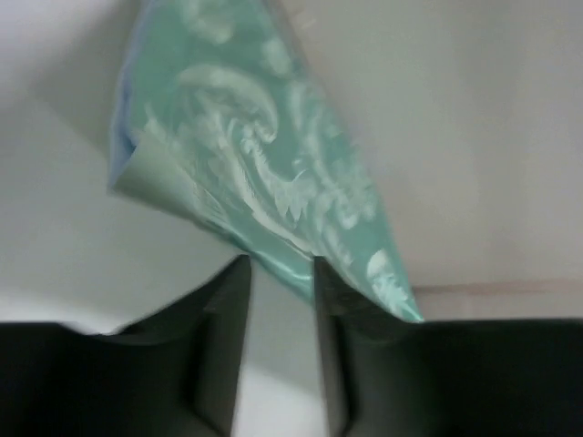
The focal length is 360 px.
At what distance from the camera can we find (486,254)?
828mm

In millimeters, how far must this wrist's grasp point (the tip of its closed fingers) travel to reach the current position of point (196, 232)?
167

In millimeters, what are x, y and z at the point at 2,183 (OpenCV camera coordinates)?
(-154, -21, 186)

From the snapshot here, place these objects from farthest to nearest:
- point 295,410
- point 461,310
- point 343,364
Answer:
point 461,310
point 295,410
point 343,364

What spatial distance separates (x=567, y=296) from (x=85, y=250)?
40.08 inches

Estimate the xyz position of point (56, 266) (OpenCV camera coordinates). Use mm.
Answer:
(-138, 25, 204)

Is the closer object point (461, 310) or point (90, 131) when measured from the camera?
point (90, 131)

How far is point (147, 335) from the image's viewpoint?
0.221 feet

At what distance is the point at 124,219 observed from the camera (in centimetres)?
24.4

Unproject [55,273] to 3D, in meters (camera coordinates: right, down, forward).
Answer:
(-0.138, 0.029, 0.203)

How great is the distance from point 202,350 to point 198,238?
234 millimetres

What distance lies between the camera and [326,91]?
0.576 meters

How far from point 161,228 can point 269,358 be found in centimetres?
19.1

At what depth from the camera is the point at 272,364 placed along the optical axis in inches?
14.99

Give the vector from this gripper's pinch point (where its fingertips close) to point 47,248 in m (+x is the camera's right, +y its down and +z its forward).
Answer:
(-0.135, -0.002, 0.052)

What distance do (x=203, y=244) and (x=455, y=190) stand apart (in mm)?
551

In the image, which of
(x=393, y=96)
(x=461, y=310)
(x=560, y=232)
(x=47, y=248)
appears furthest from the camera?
(x=461, y=310)

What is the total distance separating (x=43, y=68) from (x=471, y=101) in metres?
0.531

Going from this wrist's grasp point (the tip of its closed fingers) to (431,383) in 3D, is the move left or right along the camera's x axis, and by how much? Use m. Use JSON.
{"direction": "right", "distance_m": 0.019}

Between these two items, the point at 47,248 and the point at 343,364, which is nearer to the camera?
the point at 343,364

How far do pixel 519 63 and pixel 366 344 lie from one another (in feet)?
1.836

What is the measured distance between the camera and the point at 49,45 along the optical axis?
21.2 centimetres

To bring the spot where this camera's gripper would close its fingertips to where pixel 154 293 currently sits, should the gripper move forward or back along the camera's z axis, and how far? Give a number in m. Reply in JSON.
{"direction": "forward", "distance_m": 0.108}

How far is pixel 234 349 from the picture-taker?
110mm

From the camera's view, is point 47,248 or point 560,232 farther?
point 560,232

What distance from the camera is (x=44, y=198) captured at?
0.202m

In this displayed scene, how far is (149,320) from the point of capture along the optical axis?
82 millimetres
